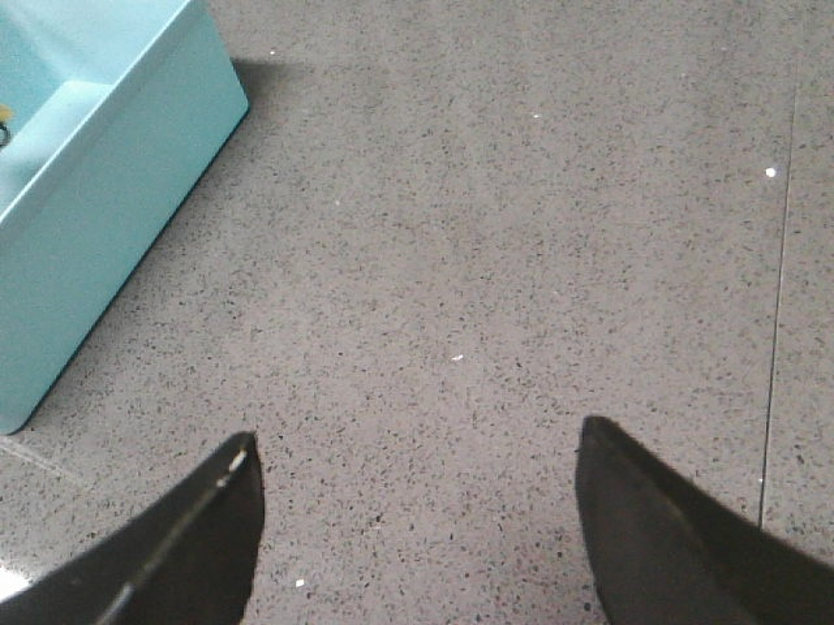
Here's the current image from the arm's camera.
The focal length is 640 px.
**What is the lateral distance, with direction, from the gripper tips to the blue box at pixel (x=117, y=169)?**
Left: 0.194 m.

**Let me know the depth of the blue box at pixel (x=117, y=169).**
0.413 m.

